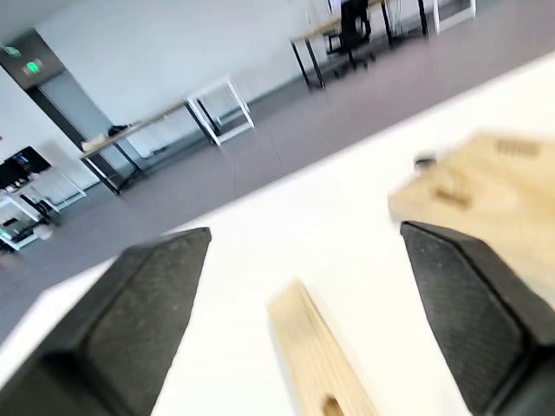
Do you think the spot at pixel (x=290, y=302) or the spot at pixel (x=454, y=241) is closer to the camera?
the spot at pixel (x=454, y=241)
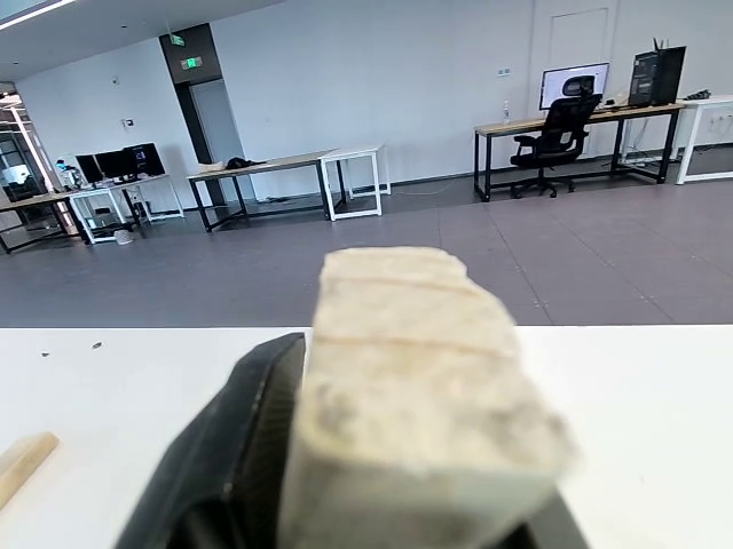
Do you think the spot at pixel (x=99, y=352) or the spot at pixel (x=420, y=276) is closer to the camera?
the spot at pixel (x=420, y=276)
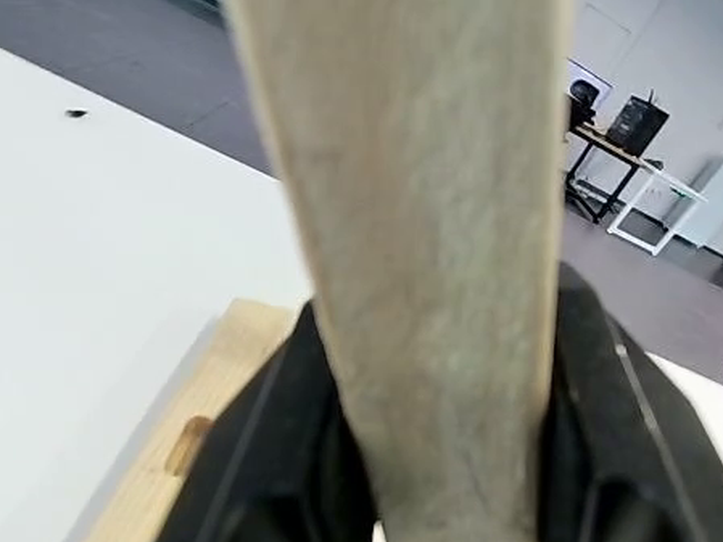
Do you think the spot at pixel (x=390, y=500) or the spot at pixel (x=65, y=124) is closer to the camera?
the spot at pixel (x=390, y=500)
